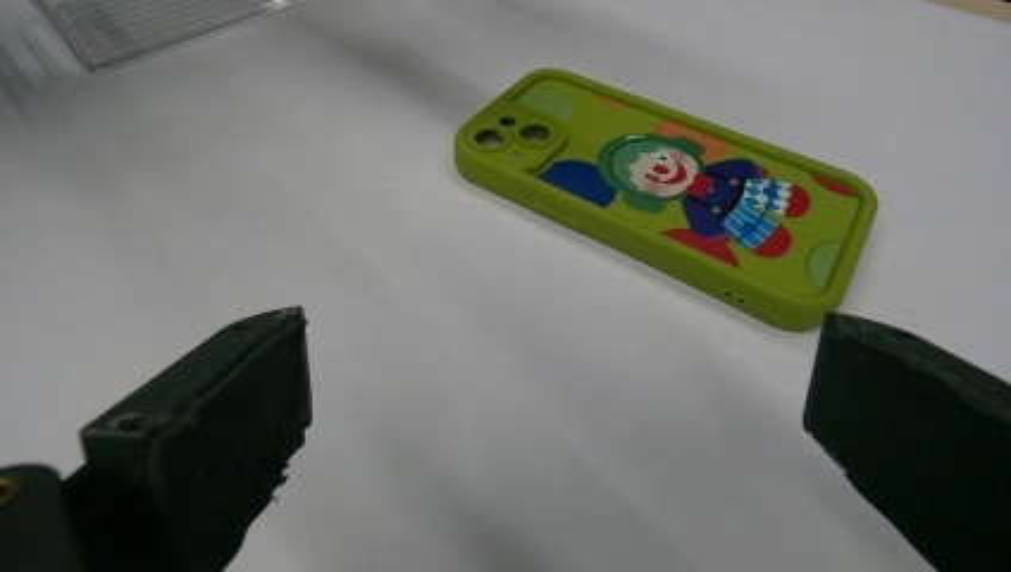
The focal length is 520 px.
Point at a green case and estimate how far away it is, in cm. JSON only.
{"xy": [735, 213], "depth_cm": 18.4}
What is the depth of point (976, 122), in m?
0.232
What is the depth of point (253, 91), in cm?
25.6
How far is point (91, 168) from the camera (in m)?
0.223
